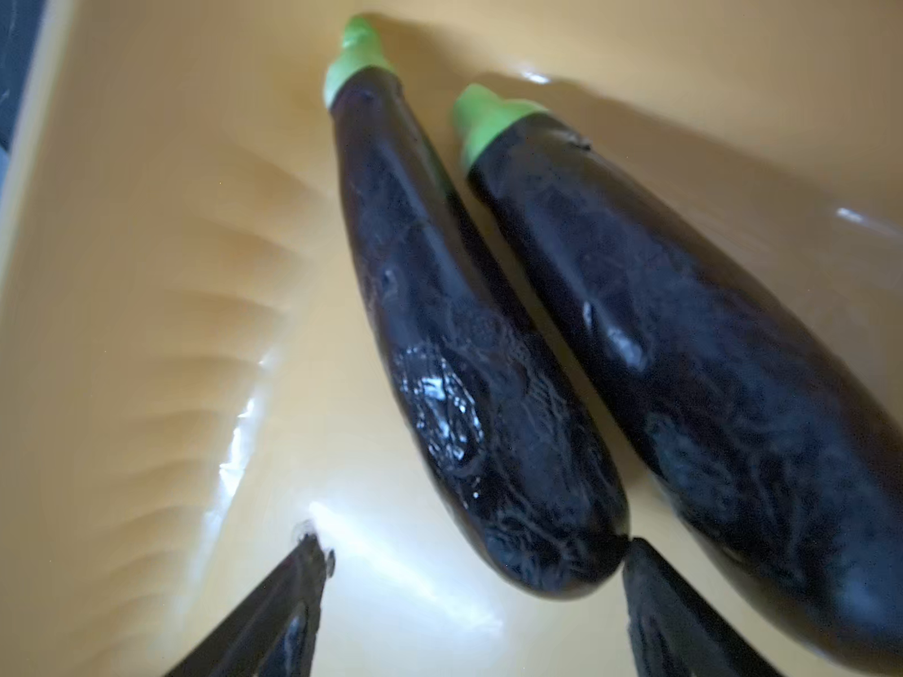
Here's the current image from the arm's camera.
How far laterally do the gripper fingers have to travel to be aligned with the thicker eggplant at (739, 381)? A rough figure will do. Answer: 5 cm to the right
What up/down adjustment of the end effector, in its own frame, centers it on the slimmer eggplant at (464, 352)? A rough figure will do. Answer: 5 cm up
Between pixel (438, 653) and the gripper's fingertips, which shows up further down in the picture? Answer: pixel (438, 653)
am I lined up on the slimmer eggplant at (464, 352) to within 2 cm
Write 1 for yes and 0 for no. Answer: 0
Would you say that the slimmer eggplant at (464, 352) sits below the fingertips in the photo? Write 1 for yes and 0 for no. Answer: 0
